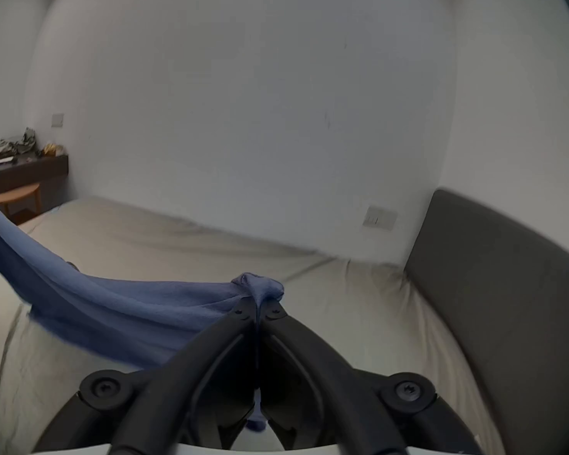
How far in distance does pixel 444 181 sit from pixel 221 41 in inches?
51.70

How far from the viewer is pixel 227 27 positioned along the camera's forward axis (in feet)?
2.345

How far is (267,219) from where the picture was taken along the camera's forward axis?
1079 millimetres

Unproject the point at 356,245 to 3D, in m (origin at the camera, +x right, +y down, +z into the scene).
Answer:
(0.379, 0.098, 1.125)

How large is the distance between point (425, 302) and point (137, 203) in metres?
1.595

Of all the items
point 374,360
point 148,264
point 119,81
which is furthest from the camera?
point 119,81

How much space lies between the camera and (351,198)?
103.1 centimetres

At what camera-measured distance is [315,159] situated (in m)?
0.965

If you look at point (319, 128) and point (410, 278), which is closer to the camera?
point (319, 128)

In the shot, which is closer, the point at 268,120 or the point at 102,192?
the point at 268,120

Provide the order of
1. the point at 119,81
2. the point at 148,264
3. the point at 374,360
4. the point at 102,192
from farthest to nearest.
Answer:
the point at 102,192
the point at 119,81
the point at 148,264
the point at 374,360

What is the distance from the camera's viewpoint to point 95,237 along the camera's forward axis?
70.3 centimetres

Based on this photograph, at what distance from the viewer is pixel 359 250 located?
1.136 meters

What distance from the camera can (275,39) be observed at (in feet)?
2.456

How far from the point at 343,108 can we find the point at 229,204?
2.326 feet

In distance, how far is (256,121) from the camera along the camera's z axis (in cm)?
90.1

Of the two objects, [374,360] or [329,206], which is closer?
[374,360]

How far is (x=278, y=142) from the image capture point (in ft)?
3.073

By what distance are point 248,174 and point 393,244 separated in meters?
0.848

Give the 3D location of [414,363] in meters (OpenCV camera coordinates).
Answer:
(0.425, 0.441, 0.543)

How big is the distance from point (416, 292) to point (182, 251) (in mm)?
1105

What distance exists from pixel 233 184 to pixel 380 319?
864 mm

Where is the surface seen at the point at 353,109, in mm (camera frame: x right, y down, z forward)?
(328, -527, 872)
